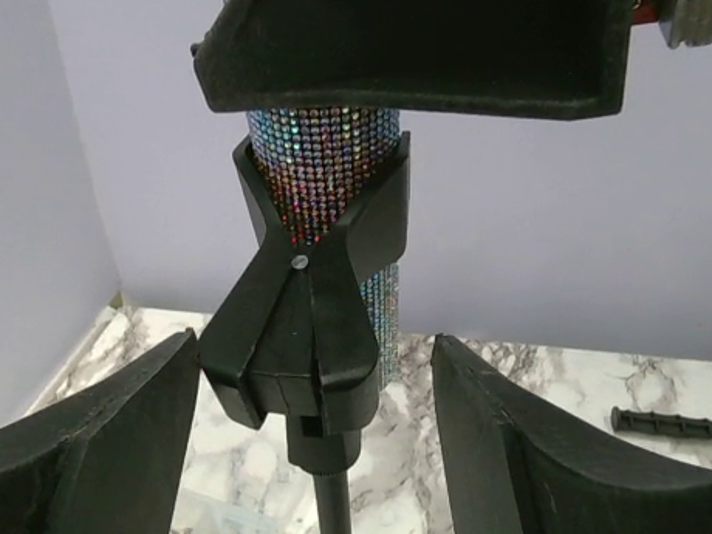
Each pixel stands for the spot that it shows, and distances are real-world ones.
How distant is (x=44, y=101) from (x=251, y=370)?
0.51m

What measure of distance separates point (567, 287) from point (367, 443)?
0.26 meters

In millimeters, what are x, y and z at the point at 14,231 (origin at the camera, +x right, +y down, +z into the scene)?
(-294, -31, 511)

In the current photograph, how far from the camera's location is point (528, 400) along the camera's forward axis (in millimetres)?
101

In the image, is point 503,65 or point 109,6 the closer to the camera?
point 503,65

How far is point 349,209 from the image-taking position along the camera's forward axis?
5.97 inches

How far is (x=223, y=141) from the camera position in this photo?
57.9 cm

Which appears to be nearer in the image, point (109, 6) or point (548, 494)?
point (548, 494)

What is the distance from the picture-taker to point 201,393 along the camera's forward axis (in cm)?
54.3

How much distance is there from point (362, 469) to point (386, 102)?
1.329 feet

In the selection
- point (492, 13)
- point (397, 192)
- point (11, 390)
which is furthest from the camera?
point (11, 390)

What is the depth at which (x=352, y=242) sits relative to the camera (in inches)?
5.99

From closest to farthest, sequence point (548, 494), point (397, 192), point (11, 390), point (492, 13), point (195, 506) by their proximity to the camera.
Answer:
point (548, 494) → point (492, 13) → point (397, 192) → point (195, 506) → point (11, 390)

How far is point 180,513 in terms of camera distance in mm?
432

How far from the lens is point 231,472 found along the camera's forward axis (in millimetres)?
470

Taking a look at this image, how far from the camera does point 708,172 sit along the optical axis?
0.53 metres

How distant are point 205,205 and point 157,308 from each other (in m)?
0.16

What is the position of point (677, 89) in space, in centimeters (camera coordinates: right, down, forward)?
(25.9, -14.4, 49.4)

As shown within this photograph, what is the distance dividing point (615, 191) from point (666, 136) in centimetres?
6.0

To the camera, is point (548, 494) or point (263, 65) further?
point (263, 65)

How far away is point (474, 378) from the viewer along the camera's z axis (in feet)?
0.37

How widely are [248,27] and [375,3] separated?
0.083 ft

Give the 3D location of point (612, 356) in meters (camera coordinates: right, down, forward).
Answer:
(0.246, 0.086, 0.585)
